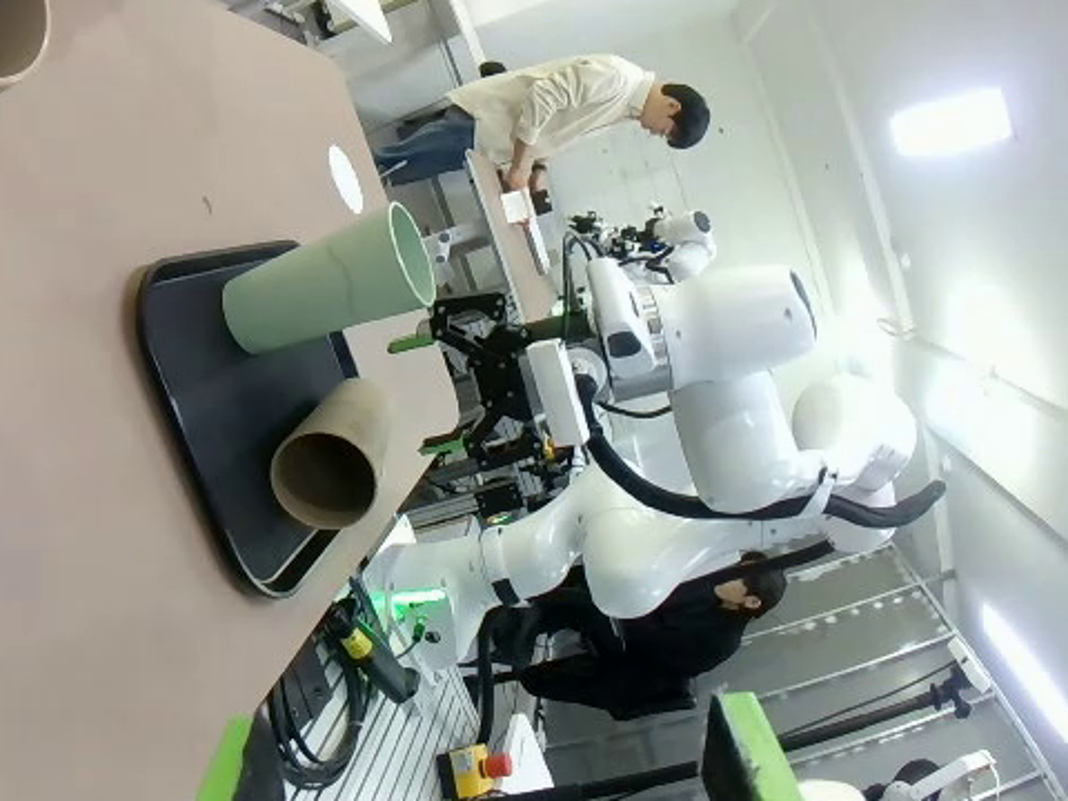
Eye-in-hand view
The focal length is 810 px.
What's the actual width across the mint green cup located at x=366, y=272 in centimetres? 7.1 centimeters
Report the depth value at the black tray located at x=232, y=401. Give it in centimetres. I'd estimate 60.9 centimeters.
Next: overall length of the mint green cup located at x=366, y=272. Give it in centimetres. About 17.3 centimeters.
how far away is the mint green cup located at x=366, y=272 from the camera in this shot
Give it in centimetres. Estimated at 58.5 centimeters.
